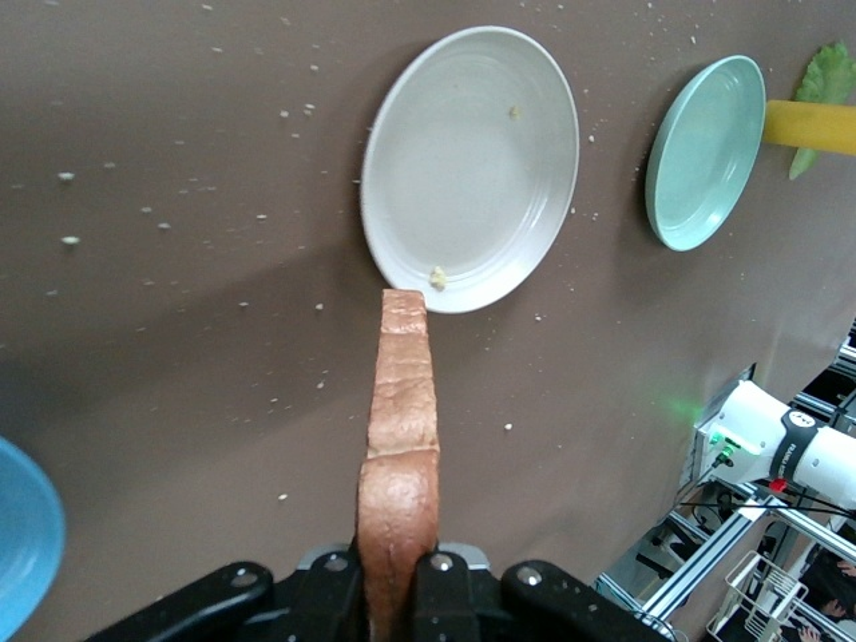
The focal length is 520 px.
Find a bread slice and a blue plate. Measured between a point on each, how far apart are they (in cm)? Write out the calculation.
Bread slice: pixel (399, 480), depth: about 11.9 cm
Blue plate: pixel (709, 137), depth: about 57.0 cm
Difference across the image: about 39.9 cm
Depth difference = 57.0 - 11.9 = 45.1 cm
Total distance = sqrt(difference across the image^2 + depth difference^2) = sqrt(39.9^2 + 45.1^2) = 60.2 cm
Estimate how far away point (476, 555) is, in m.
0.128
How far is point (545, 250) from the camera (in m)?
0.447
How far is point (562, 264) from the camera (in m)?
0.509
